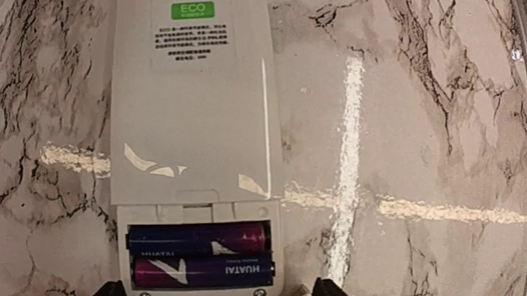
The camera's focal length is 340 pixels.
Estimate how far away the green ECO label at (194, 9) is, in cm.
12.1
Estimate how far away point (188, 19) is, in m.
0.112
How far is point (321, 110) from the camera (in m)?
0.124
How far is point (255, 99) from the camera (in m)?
0.107
